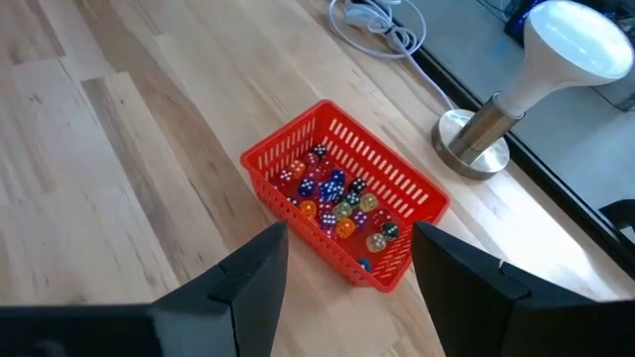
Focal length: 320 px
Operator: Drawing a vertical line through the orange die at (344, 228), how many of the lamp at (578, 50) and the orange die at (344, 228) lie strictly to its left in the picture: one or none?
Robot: None.
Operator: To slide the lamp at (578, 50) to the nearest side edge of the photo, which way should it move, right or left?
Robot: Right.
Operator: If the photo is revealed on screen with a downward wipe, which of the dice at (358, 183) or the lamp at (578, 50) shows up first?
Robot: The lamp.
